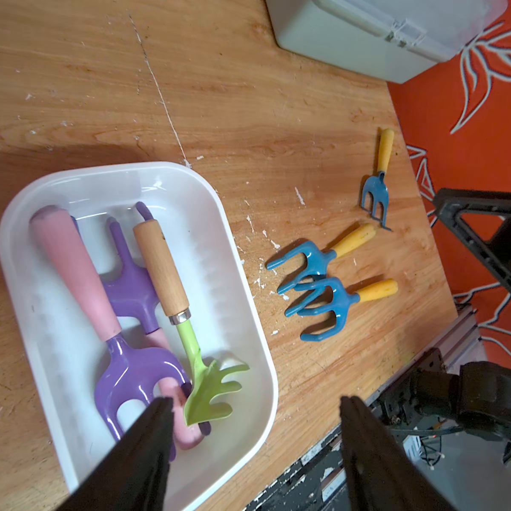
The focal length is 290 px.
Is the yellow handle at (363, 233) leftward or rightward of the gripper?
Right.
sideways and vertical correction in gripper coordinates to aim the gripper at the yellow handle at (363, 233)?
17.7 centimetres to the right and 10.0 centimetres down.
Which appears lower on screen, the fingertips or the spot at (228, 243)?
The fingertips.
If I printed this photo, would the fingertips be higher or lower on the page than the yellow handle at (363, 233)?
Lower.
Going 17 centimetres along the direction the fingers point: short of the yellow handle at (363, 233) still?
Yes.
